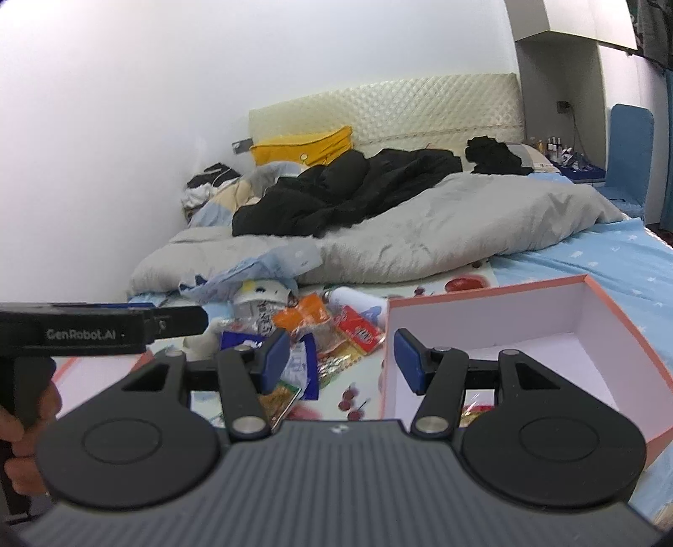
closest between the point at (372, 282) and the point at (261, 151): The point at (372, 282)
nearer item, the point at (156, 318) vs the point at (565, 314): The point at (156, 318)
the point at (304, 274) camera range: 72.3 centimeters
